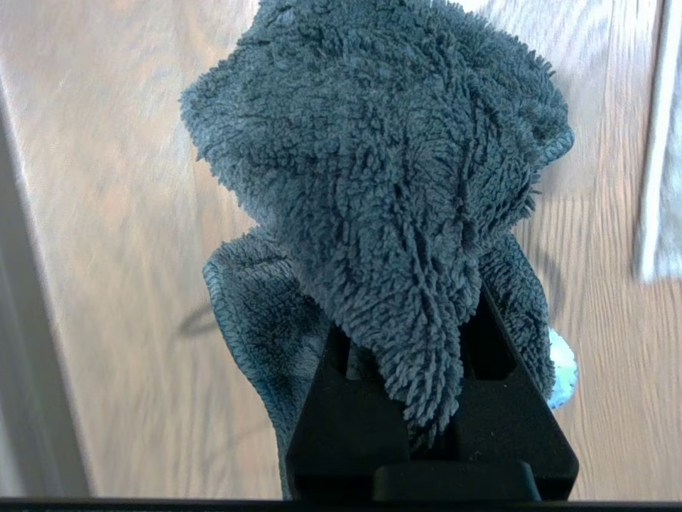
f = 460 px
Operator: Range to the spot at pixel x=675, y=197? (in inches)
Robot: About 10.5 in
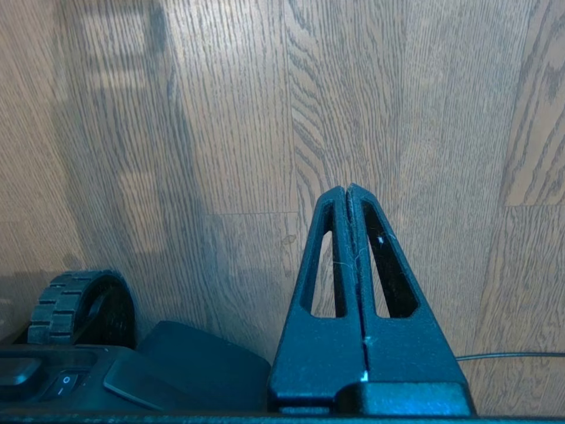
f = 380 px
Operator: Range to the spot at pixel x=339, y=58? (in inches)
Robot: About 16.0 in
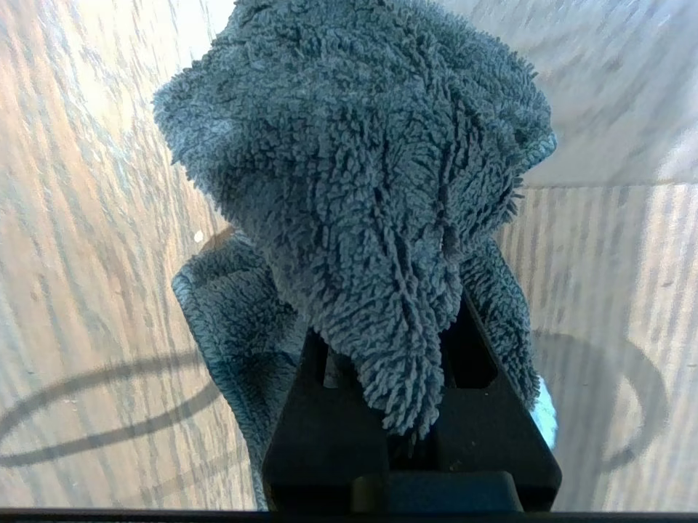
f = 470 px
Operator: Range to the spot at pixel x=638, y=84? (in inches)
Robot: About 4.7 in
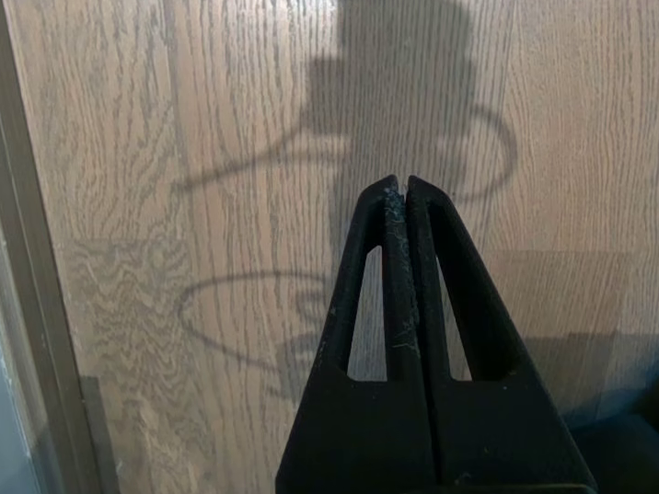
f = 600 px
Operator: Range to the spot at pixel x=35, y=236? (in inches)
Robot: About 19.6 in
